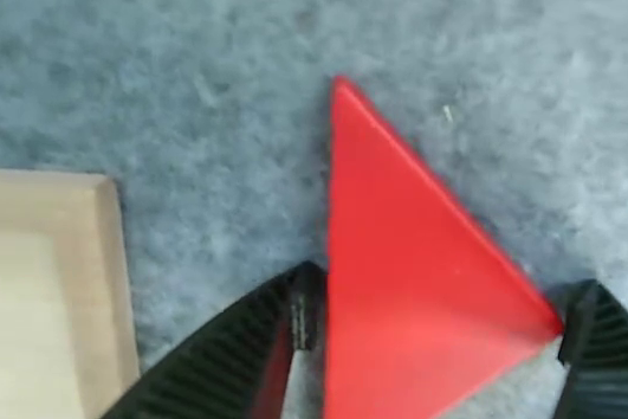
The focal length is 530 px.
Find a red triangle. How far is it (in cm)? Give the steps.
Location: (435, 315)
Opposite edges: (330, 270), (523, 276)
Span in pixels = sqrt((523 - 330)^2 + (276 - 270)^2) = 193 px
Physical span ≈ 3.9 cm
Distance from the camera = focal length * physical span / span in pixels = 530 * 3.9 / 193 = 10.7 cm
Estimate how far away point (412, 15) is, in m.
0.10
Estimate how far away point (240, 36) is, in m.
0.10
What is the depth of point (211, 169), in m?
0.11
